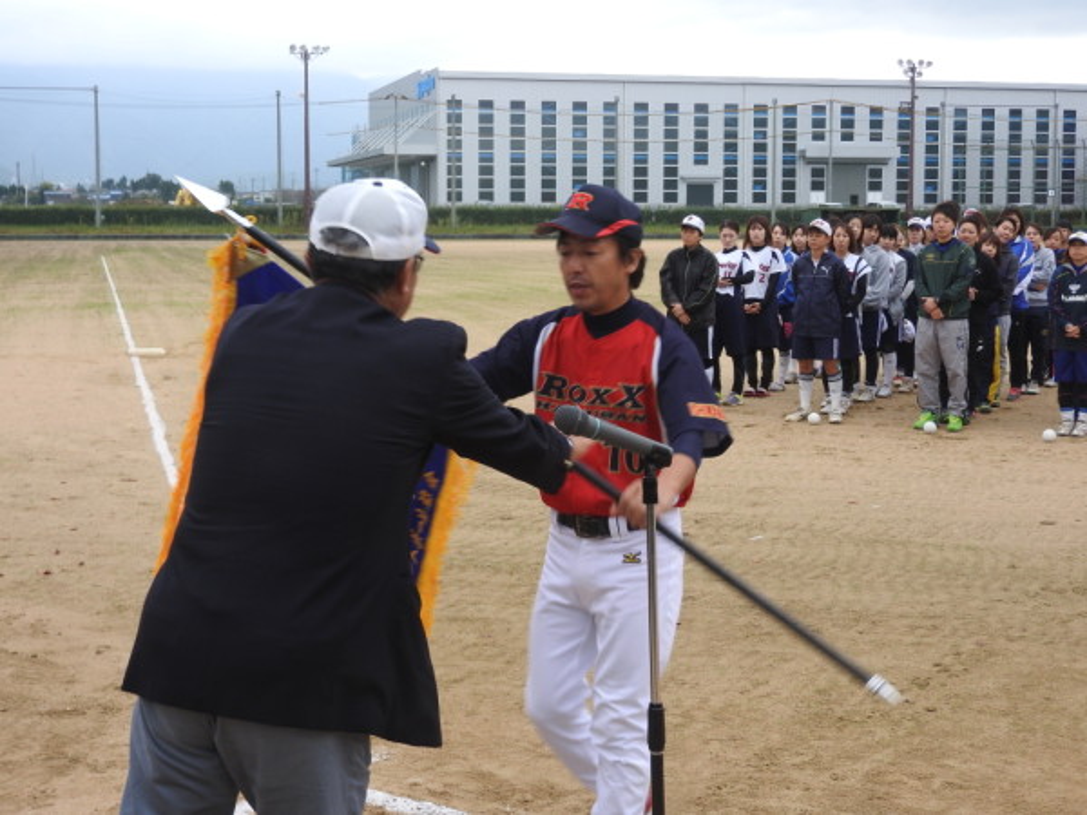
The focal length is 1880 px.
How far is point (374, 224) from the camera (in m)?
3.02
